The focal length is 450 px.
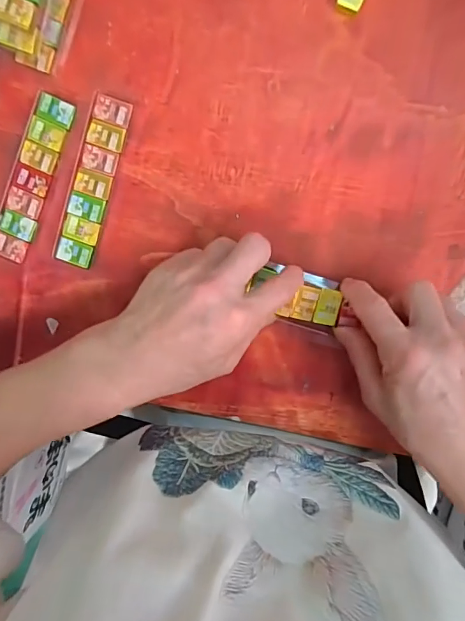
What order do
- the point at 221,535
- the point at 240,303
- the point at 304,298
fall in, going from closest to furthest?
the point at 221,535, the point at 240,303, the point at 304,298

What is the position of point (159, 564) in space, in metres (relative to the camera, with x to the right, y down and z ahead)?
(-0.035, 0.124, 0.207)

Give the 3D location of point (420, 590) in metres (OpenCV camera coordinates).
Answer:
(0.094, 0.140, 0.213)

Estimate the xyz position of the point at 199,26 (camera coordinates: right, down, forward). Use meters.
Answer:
(-0.023, -0.196, 0.328)

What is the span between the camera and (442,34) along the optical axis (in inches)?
12.75

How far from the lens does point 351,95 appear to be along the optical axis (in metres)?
0.329

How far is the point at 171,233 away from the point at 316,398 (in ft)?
0.554

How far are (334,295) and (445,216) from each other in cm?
10.0

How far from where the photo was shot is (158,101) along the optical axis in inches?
13.05

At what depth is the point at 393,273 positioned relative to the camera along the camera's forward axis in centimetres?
33.5

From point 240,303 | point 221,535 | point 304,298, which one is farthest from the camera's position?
point 304,298

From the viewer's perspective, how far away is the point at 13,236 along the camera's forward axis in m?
0.334

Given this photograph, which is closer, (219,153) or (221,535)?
(221,535)

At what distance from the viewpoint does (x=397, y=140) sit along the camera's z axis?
1.084 ft

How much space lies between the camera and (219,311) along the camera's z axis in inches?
10.22

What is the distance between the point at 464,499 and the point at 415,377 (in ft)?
0.281

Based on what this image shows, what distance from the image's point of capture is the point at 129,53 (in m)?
0.333

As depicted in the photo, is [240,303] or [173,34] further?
[173,34]

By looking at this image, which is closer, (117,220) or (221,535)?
(221,535)

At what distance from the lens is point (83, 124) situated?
329 millimetres

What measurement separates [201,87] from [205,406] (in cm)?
23.4

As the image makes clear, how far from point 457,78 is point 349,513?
11.94 inches

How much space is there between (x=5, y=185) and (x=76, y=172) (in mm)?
53
